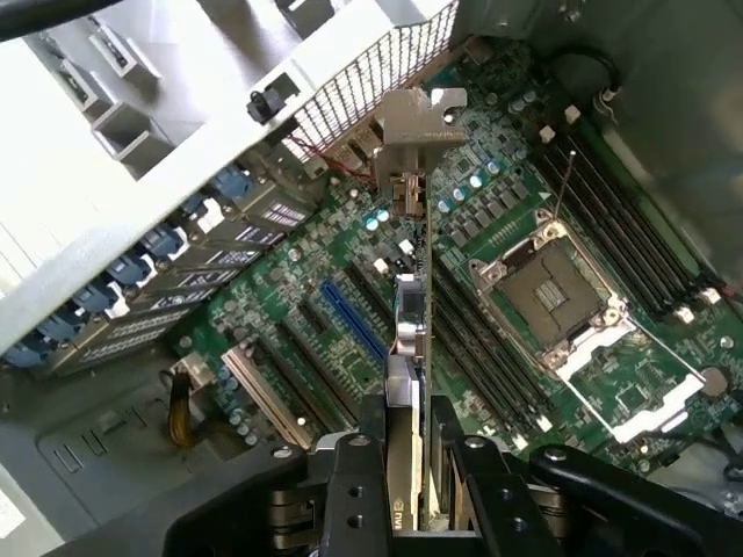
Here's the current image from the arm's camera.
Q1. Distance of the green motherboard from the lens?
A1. 0.315 metres

